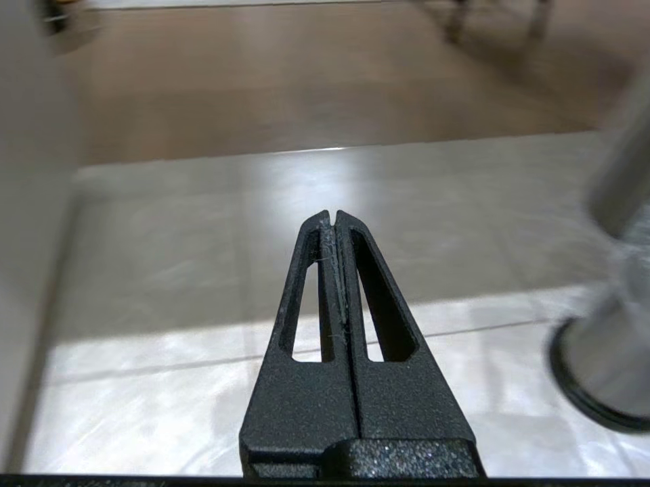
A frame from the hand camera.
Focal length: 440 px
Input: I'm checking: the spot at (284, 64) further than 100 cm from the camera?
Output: yes
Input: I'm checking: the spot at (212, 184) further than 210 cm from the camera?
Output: no
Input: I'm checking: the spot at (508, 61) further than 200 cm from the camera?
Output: no
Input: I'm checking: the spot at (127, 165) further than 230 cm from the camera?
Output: no
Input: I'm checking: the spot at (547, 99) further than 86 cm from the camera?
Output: yes
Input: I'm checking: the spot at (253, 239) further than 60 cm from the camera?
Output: yes
